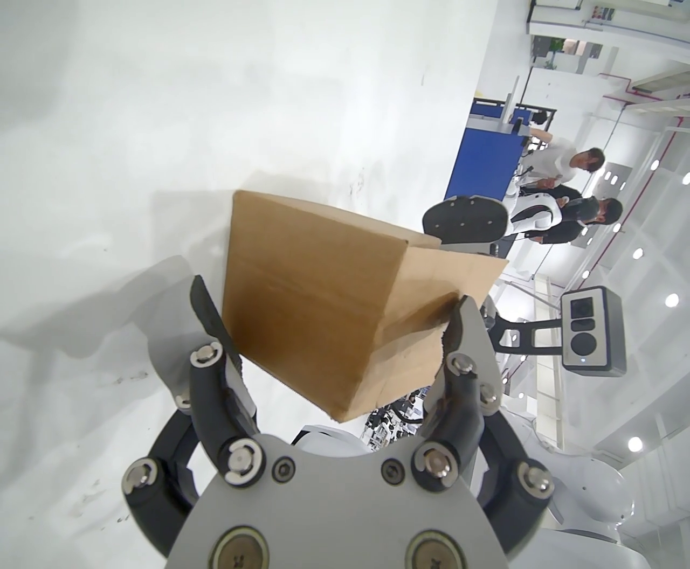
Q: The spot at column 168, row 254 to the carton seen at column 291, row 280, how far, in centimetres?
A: 4.8
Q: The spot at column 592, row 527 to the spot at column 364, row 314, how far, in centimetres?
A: 64.1
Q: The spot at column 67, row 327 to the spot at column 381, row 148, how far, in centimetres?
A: 23.5
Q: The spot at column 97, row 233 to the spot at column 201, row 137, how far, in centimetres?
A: 4.8
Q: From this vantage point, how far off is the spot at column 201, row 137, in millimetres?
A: 92
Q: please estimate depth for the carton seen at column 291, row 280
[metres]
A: 0.106
